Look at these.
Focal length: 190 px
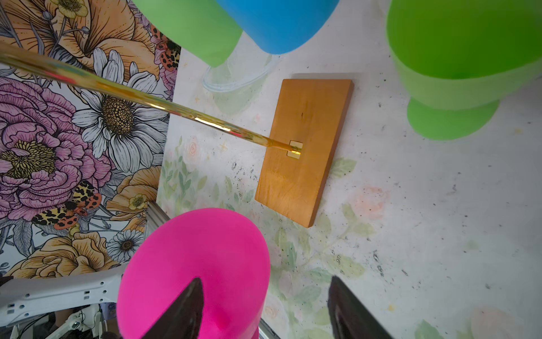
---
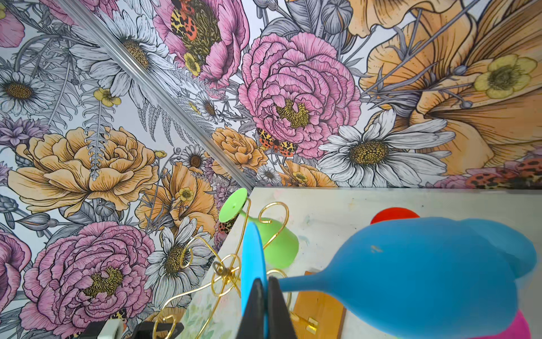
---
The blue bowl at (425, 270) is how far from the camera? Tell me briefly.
Its depth is about 11.6 cm.

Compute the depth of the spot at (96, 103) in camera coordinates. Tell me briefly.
Roughly 62.8 cm from the viewpoint.

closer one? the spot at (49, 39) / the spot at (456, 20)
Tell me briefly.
The spot at (456, 20) is the nearer one.

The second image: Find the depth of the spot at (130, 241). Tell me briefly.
About 68.7 cm.

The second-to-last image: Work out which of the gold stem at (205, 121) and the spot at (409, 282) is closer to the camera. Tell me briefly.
I'd say the gold stem at (205, 121).

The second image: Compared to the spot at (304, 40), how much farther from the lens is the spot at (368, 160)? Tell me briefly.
Roughly 14.9 cm.

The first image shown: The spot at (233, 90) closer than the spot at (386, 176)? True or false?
false

